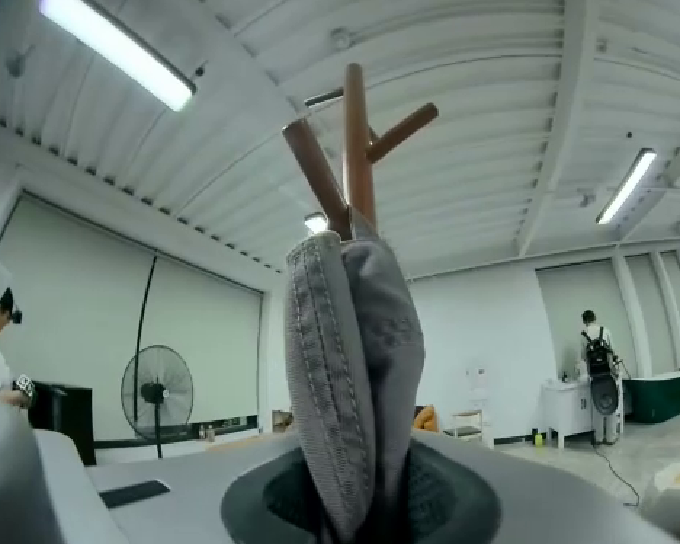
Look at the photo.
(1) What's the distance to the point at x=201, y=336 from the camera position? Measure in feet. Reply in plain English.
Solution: The distance from the camera to the point at x=201, y=336 comes out to 11.0ft.
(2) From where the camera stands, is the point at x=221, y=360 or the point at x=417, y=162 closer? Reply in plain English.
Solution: Comparing the point at x=221, y=360 with the point at x=417, y=162, the nearer to the camera is the point at x=417, y=162.
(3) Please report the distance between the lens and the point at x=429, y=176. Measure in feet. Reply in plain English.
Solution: The range from the camera to the point at x=429, y=176 is 8.4ft.
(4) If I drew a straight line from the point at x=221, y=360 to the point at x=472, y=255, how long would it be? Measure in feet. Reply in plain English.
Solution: The actual distance between the point at x=221, y=360 and the point at x=472, y=255 is close to 17.1ft.
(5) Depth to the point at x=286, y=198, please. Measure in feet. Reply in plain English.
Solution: The point at x=286, y=198 lies at roughly 9.6ft from the camera.
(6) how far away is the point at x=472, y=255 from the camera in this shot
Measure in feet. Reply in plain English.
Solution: In this image, the depth of the point at x=472, y=255 is roughly 13.1ft.
